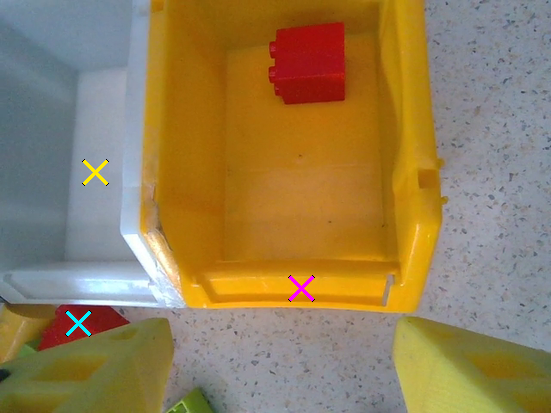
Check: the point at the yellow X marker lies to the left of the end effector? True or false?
true
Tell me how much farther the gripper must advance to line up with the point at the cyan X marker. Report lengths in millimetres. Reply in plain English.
The forward distance from the fingertips along the gripper's axis to the point at the cyan X marker is 80 millimetres.
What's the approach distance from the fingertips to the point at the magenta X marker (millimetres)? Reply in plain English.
To be level with the point at the magenta X marker, the gripper must still advance 64 millimetres.
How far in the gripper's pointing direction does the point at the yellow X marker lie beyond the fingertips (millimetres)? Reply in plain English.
The fingertips would draw level with the point at the yellow X marker after a forward move of 160 millimetres.
